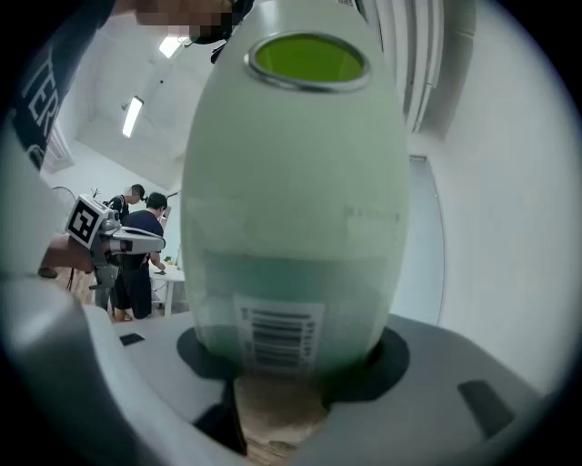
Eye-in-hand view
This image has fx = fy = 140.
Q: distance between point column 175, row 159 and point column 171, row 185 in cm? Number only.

74.3

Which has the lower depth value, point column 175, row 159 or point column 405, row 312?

point column 405, row 312

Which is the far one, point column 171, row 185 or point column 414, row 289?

point column 171, row 185

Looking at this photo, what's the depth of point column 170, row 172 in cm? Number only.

304.6

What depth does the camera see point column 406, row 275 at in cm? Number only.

77.8

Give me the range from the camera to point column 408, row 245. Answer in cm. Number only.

82.9

